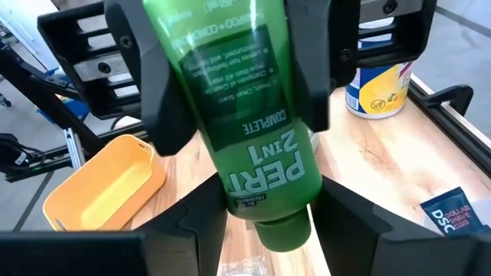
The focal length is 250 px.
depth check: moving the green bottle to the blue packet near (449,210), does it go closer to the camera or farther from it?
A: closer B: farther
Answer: B
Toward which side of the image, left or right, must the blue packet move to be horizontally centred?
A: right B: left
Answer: B
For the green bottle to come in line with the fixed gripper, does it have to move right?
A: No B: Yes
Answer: B
